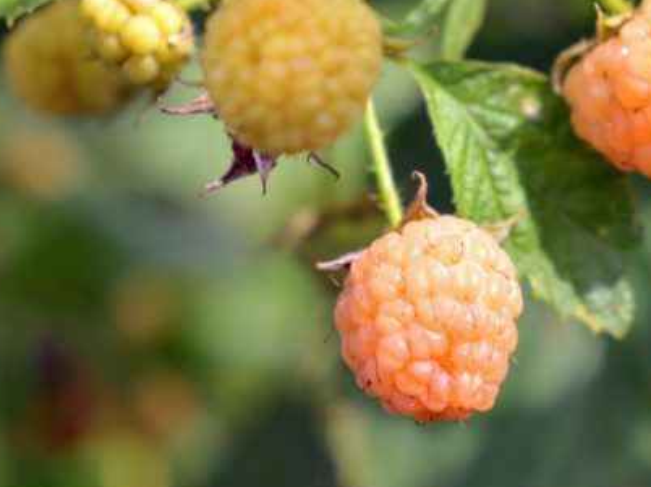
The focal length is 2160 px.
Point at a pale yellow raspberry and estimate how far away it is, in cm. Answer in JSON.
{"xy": [290, 59], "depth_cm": 18.1}
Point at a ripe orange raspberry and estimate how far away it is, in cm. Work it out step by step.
Location: (431, 319)
Edges: (420, 421), (441, 215)
Size in pixels = √((441 − 420)² + (421 − 215)²) = 207 px
True size ≈ 1.8 cm
Distance from the camera = focal length × true size / size in pixels = 2160 × 1.8 / 207 = 18.8 cm
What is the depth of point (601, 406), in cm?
29.6
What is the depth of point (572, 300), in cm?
20.1
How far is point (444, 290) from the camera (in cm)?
18.6
